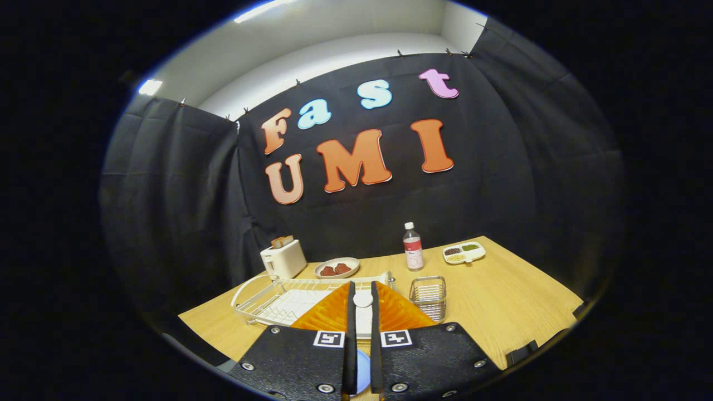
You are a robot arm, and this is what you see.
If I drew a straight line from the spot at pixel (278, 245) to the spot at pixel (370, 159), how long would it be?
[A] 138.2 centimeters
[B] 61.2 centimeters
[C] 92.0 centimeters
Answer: B
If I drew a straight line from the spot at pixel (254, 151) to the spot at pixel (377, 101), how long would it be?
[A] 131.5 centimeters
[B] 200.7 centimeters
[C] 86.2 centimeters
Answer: C
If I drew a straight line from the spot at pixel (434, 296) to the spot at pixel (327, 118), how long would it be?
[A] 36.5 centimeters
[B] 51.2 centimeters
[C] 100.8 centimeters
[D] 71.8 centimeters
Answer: C
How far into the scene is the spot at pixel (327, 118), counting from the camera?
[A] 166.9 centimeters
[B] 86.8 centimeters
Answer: B
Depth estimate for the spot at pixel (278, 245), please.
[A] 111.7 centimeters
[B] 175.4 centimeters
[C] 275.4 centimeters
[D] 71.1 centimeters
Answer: D
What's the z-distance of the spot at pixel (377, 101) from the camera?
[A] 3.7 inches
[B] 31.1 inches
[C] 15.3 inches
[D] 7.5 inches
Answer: B
